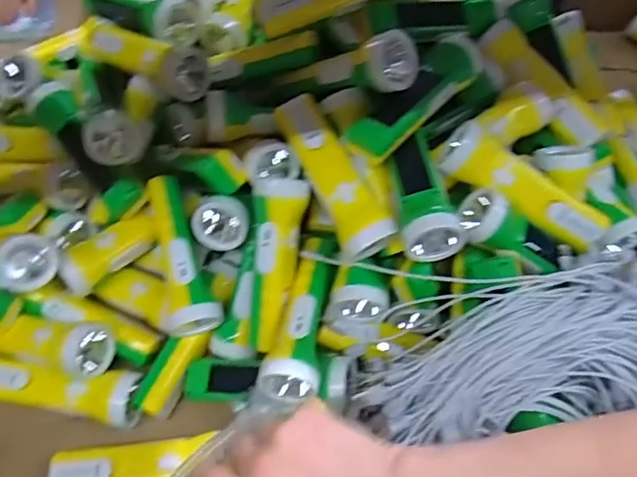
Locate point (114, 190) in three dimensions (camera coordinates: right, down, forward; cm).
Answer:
(-20.9, -5.0, 54.6)

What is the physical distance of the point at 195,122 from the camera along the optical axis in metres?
0.562

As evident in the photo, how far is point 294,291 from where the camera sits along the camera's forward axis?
1.706 ft

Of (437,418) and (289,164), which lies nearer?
(437,418)

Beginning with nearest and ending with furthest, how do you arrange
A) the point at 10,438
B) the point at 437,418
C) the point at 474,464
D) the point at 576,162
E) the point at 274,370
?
the point at 474,464, the point at 437,418, the point at 274,370, the point at 576,162, the point at 10,438

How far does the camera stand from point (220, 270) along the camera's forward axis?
57.4 cm

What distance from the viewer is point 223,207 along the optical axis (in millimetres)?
519

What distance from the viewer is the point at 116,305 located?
1.881 feet

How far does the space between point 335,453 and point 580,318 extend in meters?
0.232

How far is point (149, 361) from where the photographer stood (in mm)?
549

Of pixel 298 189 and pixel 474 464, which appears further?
pixel 298 189

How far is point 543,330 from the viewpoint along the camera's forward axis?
41.7cm

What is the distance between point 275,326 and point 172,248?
129 millimetres

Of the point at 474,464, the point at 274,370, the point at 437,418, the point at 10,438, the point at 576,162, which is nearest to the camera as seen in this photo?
the point at 474,464

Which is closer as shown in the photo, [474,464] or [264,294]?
[474,464]

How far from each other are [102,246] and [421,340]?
33.7 cm

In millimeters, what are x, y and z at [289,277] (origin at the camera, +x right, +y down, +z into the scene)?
(-28, 38, 519)

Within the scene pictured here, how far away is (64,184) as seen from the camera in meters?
0.567

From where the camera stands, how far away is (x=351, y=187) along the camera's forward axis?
0.484 m

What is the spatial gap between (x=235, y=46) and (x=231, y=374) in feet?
1.153

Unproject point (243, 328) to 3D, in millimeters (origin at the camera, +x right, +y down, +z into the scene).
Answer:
(-75, 90, 533)

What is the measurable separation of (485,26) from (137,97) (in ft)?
1.274
